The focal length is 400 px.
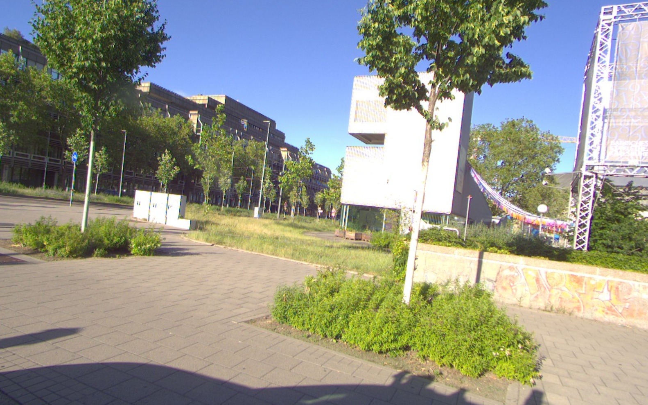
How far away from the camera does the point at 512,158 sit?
2651 inches

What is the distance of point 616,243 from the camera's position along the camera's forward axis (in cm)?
1337

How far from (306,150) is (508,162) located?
43.8 metres

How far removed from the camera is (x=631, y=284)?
290 inches

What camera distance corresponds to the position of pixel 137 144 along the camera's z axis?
234ft

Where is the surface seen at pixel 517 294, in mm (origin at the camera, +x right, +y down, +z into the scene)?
(3794, 1751, 8100)

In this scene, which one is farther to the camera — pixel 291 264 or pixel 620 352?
pixel 291 264

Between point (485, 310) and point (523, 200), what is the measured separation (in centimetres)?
7547

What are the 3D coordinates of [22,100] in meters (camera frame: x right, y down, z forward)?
(-40.28, -13.06, 52.51)

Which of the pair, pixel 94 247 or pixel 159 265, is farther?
pixel 94 247

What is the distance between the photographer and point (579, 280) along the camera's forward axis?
25.2 ft

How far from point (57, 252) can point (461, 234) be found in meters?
12.7

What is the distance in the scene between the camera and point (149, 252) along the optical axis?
8.44 meters

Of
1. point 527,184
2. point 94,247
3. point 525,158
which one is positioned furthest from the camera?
point 525,158

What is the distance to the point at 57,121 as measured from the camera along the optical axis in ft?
210

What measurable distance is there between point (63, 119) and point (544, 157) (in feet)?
252

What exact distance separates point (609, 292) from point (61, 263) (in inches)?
381

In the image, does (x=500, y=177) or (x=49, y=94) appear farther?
(x=500, y=177)

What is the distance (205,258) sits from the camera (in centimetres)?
908

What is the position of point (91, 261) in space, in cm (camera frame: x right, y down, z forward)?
(-434, 105, 729)

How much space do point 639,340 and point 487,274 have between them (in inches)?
101

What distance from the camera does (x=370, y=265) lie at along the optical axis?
10.00m

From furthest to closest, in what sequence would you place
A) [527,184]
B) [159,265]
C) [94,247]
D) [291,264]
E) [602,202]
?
[527,184] → [602,202] → [291,264] → [94,247] → [159,265]
